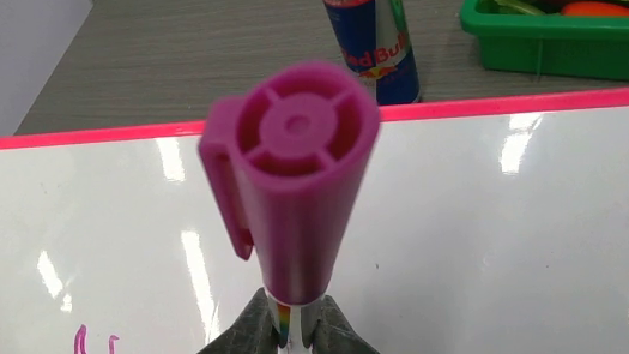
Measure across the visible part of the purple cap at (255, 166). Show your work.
Actual size ≈ 1.6 cm
Endpoints: (199, 148), (354, 198)
Size in pixels = √((354 − 199)² + (198 − 148)²) = 163 px
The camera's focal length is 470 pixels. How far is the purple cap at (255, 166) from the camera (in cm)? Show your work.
Depth = focal length × actual size ÷ size in pixels = 470 × 1.6 ÷ 163 = 4.6 cm
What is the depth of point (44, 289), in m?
0.229
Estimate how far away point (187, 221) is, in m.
0.202
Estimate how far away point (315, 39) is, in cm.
49.0
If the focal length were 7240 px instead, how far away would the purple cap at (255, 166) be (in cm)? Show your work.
Depth = focal length × actual size ÷ size in pixels = 7240 × 1.6 ÷ 163 = 71.1 cm
